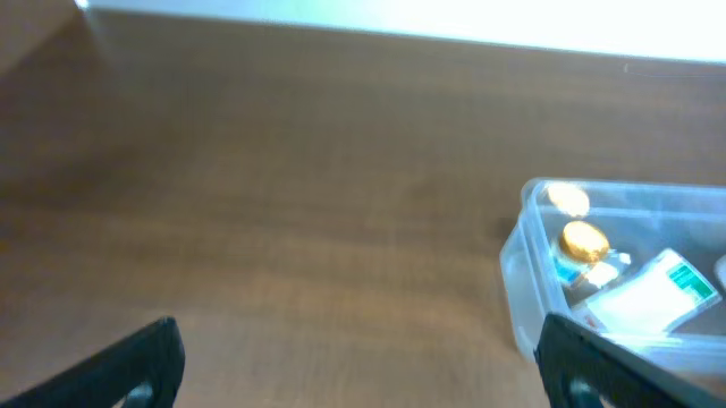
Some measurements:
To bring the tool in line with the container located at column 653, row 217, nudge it right.
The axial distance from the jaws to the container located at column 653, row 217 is 22.4 cm.
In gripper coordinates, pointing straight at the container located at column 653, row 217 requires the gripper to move down.
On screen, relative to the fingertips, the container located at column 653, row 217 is higher.
